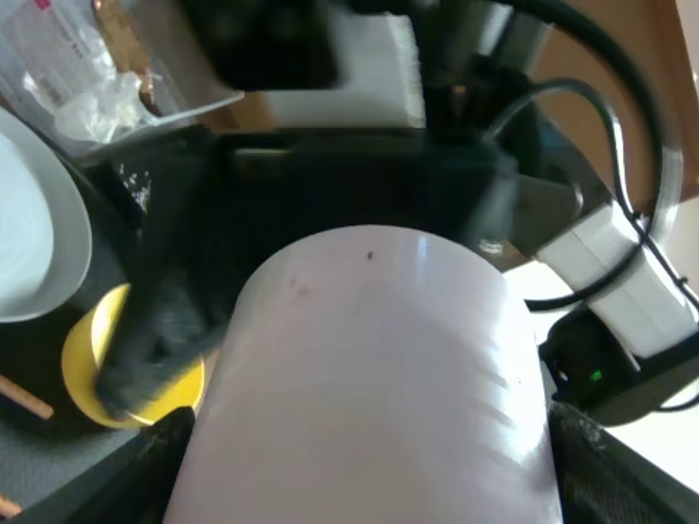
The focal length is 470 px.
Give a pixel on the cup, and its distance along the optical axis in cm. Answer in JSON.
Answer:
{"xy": [373, 363], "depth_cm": 7.3}

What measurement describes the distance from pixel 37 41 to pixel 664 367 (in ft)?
1.958

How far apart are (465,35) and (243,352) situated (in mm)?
153

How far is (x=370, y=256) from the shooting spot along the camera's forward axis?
0.086m

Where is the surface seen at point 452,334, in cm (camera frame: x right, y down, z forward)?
(1.7, 1.2, 7.9)

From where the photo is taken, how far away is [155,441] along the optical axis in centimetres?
7.9

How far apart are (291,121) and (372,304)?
0.278 ft

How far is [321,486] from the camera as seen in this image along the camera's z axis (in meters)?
0.062

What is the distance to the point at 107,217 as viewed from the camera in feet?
1.533

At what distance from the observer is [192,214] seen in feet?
0.448

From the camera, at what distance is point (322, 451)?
6.5 centimetres

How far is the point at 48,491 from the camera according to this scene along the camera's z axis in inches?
12.60

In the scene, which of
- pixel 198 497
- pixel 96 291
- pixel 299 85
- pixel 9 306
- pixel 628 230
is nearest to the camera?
pixel 198 497

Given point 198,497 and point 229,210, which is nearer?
point 198,497

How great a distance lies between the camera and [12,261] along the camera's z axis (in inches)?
14.10

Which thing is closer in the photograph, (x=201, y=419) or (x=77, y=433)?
(x=201, y=419)

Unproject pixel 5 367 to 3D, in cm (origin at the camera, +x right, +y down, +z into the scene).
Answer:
(-23.0, 7.1, 32.6)

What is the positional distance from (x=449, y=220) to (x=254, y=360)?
6.9 centimetres
